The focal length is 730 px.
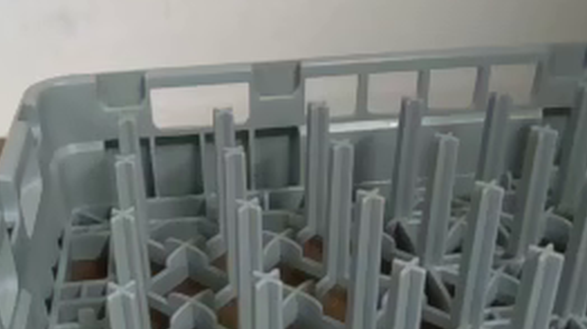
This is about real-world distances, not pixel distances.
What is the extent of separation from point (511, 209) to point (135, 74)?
0.245 m

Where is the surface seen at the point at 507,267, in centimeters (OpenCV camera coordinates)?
(11.7, 5.8, 41.1)

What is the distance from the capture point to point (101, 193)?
457 mm

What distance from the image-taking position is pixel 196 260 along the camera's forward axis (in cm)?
40.8

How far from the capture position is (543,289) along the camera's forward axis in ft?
0.984

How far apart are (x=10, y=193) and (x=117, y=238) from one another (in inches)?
2.02

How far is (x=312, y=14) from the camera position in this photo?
605 mm

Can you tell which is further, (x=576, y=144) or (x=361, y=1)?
(x=361, y=1)

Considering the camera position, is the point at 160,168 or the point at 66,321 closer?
the point at 66,321

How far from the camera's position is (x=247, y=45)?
60.7 centimetres

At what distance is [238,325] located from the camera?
37.1 centimetres

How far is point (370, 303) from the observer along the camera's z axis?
35.6 centimetres

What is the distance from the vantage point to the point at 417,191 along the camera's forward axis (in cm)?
47.3

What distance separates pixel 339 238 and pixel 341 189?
0.092ft

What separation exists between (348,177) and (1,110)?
1.107ft

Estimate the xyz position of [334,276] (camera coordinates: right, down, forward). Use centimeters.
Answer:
(2.2, 6.2, 40.1)

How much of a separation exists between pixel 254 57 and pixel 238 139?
0.507ft

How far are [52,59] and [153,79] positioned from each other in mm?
182

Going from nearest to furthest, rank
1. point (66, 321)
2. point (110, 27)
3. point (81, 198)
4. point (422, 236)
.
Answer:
1. point (66, 321)
2. point (422, 236)
3. point (81, 198)
4. point (110, 27)

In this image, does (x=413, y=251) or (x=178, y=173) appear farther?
(x=178, y=173)

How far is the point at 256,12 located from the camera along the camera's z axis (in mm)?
596

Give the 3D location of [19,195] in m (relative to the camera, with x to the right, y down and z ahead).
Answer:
(-0.127, 0.014, 0.326)

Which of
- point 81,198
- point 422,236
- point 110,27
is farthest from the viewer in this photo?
point 110,27
